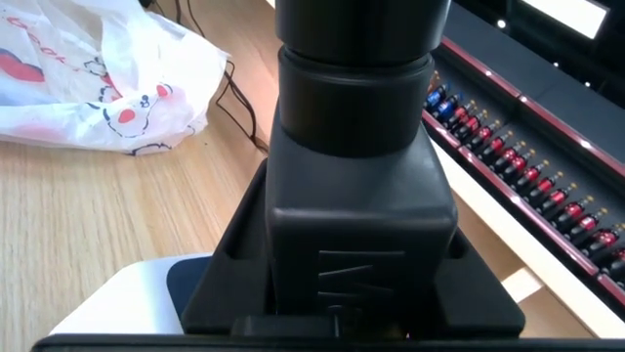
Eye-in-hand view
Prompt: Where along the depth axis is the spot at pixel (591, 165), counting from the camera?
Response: ~1.58 meters.

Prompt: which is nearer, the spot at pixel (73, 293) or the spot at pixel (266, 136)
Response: The spot at pixel (73, 293).

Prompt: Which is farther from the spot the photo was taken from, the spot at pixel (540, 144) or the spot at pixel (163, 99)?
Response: The spot at pixel (540, 144).

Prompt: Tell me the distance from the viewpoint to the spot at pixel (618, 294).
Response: ~1.41 meters.

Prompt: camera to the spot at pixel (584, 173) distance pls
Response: ~1.59 meters.

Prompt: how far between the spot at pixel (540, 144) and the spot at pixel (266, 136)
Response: ~1.76 meters.

